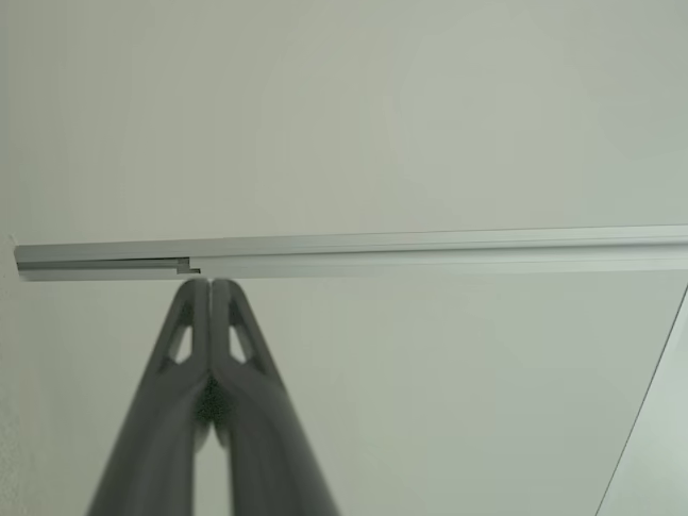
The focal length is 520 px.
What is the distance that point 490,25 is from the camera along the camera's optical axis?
58.3 centimetres

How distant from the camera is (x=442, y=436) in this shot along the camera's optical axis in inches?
32.46

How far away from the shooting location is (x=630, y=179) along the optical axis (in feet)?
2.273

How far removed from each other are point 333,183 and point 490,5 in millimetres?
239

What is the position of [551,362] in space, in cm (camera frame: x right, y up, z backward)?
(28.4, -14.6, -81.2)

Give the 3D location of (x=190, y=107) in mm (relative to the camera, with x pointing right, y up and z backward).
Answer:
(-165, 166, -553)

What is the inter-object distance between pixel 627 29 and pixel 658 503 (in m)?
0.756

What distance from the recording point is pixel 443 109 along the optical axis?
2.002ft

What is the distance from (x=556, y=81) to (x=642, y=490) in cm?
69.5

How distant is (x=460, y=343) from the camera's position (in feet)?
2.509

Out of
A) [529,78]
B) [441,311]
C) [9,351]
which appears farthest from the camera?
[441,311]

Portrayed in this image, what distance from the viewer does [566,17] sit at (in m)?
0.596

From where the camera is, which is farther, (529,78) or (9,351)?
(529,78)

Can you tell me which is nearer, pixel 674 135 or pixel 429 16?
pixel 429 16

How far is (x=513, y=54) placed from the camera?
1.970 ft

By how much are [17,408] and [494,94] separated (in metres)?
0.561

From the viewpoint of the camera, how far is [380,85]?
0.585 meters

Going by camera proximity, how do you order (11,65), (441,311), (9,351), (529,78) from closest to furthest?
(9,351) < (11,65) < (529,78) < (441,311)

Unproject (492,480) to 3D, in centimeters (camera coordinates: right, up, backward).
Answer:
(22.7, -34.7, -88.1)

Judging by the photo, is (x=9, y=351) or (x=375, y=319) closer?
(x=9, y=351)

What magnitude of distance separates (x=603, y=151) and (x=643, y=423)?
45.5 cm

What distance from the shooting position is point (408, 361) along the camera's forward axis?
0.760m

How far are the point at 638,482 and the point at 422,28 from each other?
0.794 meters
